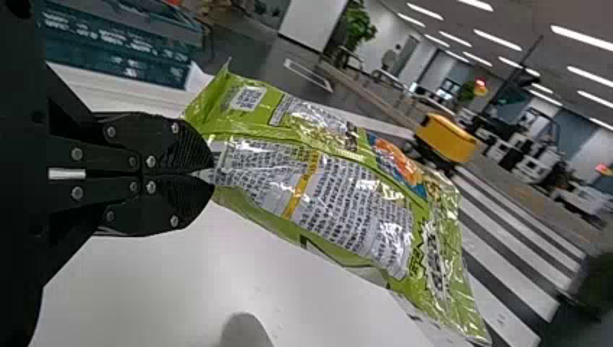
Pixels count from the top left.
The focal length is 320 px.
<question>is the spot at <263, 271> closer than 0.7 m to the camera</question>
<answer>yes</answer>
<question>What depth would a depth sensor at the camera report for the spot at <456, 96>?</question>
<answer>11.59 m</answer>
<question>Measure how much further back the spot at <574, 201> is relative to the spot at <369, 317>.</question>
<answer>6.65 m</answer>
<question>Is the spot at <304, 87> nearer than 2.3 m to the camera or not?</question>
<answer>no</answer>
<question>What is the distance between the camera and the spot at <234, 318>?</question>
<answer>0.34 m</answer>
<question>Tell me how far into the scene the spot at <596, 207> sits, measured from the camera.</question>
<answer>6.88 m</answer>
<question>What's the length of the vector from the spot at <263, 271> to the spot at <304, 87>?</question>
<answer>5.21 m</answer>
